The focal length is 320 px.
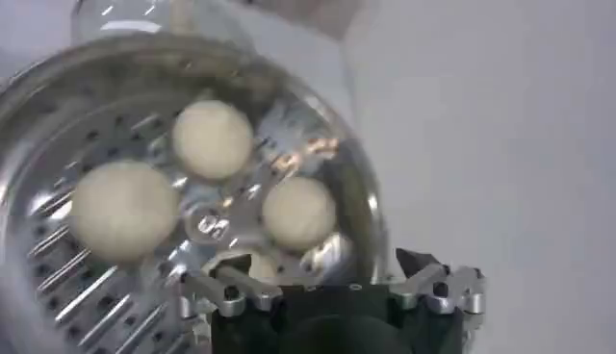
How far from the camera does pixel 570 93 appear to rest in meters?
0.344

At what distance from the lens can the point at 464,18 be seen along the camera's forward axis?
473 millimetres

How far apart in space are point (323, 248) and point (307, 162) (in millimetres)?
94

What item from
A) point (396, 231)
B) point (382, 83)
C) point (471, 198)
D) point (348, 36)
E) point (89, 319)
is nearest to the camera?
point (89, 319)

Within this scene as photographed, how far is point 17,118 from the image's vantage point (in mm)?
202

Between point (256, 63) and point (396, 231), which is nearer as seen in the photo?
point (256, 63)

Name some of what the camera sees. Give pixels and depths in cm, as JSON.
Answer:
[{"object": "baozi", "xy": [214, 138], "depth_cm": 27.1}, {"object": "steamer", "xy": [38, 106], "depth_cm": 21.6}]

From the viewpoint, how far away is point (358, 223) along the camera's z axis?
0.295 m

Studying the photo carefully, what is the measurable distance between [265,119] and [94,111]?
0.517 ft

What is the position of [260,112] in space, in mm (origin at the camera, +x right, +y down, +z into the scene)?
(-54, -75, 340)

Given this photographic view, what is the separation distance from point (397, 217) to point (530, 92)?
26.3 centimetres

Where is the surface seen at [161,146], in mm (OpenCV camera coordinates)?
(-141, -33, 295)

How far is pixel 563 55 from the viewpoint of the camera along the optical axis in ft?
1.160

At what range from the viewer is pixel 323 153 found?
0.328 m

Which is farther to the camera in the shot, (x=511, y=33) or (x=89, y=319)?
(x=511, y=33)

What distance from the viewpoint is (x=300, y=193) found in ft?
0.978

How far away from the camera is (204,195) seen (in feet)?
0.970

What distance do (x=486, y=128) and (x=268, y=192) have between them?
1.027 feet
